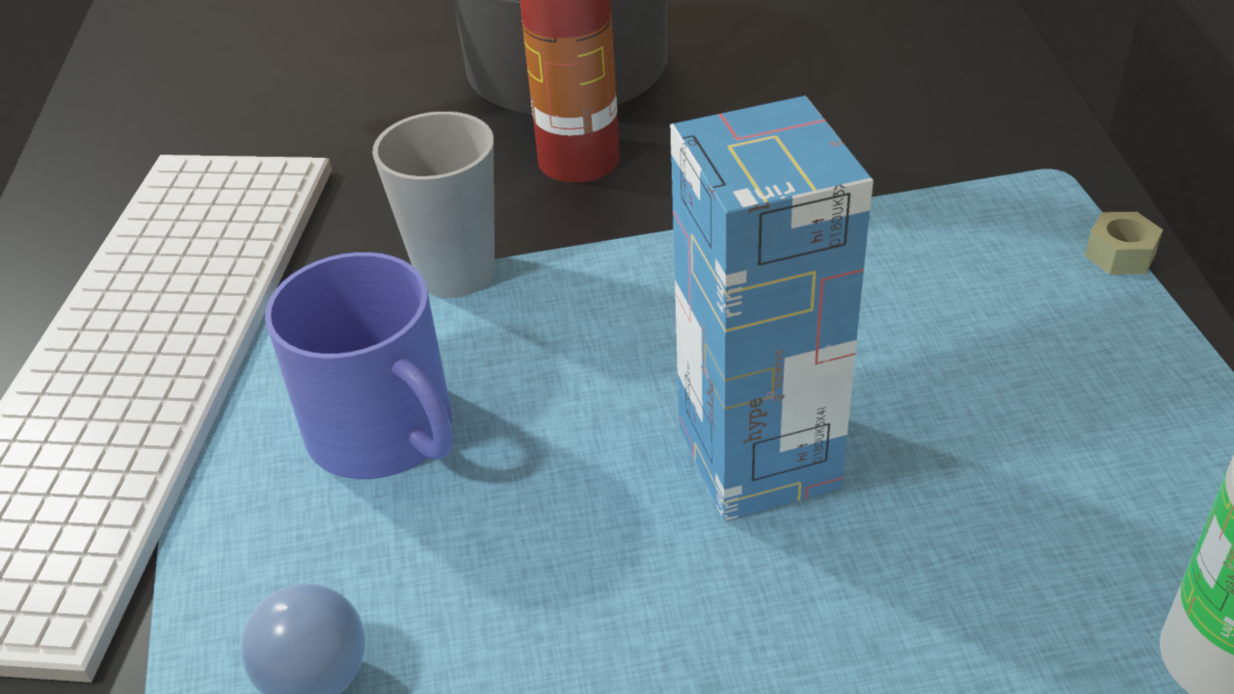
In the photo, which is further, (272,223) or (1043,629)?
(272,223)

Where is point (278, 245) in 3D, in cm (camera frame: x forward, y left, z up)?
(85.0, 22.7, 6.8)

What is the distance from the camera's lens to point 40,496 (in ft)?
2.261

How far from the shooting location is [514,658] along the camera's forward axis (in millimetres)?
615

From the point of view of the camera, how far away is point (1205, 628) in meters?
0.555

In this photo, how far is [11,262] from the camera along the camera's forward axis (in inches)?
34.43

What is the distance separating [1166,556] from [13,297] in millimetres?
725

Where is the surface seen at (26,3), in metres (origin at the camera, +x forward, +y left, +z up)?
(2.828, 1.318, 0.767)

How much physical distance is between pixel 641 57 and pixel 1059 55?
1.716m

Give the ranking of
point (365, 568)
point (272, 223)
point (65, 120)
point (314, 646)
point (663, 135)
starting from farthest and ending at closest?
point (65, 120) > point (663, 135) > point (272, 223) > point (365, 568) > point (314, 646)

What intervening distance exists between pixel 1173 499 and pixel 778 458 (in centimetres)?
21.2

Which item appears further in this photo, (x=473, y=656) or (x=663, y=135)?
(x=663, y=135)

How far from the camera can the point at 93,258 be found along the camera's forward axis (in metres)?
0.850

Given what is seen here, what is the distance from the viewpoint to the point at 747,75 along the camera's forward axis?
1005mm

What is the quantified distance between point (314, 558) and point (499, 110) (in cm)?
44.0

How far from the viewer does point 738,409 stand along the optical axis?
61.6 centimetres

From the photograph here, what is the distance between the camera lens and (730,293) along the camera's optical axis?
564 millimetres
